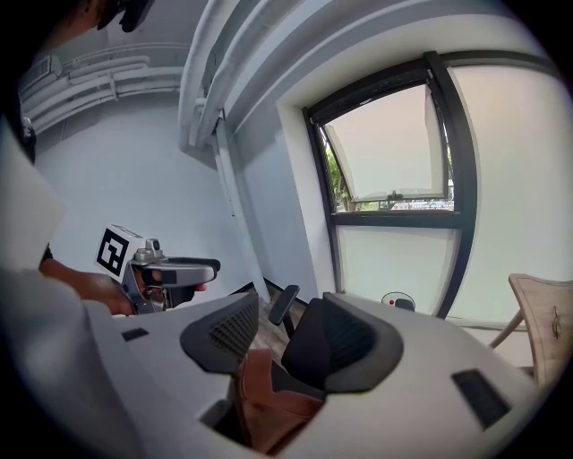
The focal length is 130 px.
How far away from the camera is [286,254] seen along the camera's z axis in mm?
1286

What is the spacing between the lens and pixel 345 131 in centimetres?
90.1

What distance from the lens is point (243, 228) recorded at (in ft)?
4.43

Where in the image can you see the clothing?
(268, 408)

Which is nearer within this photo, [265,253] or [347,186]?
[347,186]

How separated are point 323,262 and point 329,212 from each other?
0.42 meters

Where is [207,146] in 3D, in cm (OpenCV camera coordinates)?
(-102.7, -100.8, 140.0)

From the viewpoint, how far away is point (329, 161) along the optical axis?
1017 millimetres

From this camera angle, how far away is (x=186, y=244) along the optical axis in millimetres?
1330

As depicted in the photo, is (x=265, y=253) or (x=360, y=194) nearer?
(x=360, y=194)

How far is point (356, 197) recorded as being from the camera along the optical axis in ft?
3.85

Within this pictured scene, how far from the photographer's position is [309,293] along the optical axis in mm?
1197

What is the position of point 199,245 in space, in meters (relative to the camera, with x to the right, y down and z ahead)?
(-1.065, 0.210, 1.426)

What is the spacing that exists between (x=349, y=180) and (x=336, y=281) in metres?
0.96

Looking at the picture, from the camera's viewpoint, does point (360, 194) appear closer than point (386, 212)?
No

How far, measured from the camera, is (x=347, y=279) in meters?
1.25

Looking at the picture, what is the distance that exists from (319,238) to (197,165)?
5.231 ft

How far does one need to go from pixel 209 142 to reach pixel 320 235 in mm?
1589
